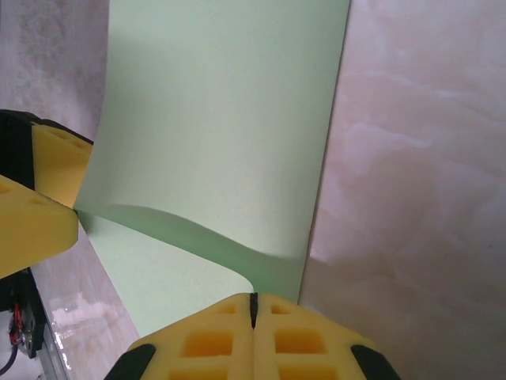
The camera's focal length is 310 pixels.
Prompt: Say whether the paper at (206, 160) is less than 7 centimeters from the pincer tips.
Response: yep

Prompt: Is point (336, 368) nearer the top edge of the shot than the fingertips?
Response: nope

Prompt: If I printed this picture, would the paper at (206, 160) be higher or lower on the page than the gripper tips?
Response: higher

